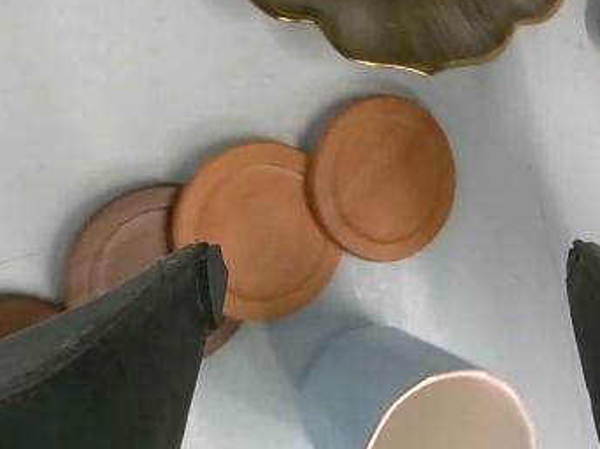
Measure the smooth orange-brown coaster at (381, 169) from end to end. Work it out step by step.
Physical size ≈ 8.7 cm
Opposite edges: (347, 110), (417, 249)
Size in pixels = √((417 − 347)² + (249 − 110)²) = 156 px
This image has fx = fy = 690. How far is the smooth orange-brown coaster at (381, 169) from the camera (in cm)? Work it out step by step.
Depth = focal length × physical size / size in pixels = 690 × 8.7 / 156 = 38.5 cm
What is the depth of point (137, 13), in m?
0.325
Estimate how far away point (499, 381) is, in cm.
29.2
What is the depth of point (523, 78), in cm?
42.1
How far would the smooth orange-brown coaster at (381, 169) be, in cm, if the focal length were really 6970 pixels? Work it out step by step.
Depth = focal length × physical size / size in pixels = 6970 × 8.7 / 156 = 388.7 cm
